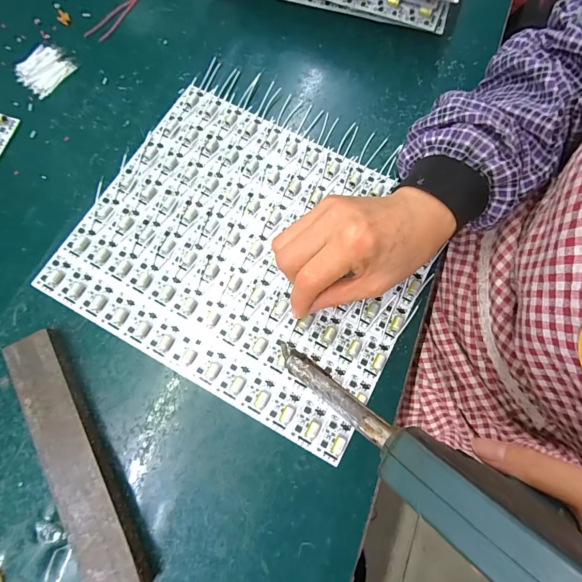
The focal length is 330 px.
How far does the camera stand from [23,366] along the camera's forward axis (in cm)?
24.5

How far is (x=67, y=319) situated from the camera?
10.67 inches

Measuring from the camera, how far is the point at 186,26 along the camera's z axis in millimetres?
358

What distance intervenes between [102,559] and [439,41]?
0.541 metres

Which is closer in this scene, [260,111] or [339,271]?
[339,271]

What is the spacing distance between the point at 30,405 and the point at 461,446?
1.268 ft

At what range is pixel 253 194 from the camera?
30.0 centimetres

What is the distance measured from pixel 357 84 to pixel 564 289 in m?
0.272

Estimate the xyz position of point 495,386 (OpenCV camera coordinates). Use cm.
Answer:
(19.3, 9.0, 30.9)

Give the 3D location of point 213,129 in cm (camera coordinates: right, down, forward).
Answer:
(-7.6, -15.8, 31.9)

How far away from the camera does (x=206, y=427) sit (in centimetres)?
25.1

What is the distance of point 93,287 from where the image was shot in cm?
27.6

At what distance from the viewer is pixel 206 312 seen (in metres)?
0.272

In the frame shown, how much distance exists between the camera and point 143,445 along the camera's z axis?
247mm

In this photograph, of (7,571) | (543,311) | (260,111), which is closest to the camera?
(543,311)

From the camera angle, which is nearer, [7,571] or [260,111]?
[7,571]

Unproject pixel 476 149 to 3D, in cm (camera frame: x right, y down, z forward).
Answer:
(13.1, -10.0, 23.1)

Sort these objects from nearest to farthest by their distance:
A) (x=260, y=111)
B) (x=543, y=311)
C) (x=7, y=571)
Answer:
(x=543, y=311)
(x=7, y=571)
(x=260, y=111)

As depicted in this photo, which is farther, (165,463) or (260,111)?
(260,111)

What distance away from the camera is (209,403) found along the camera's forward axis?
0.255 m

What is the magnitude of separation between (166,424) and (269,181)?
224 mm

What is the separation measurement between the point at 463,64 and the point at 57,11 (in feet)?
1.441

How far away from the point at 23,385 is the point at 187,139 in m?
0.247
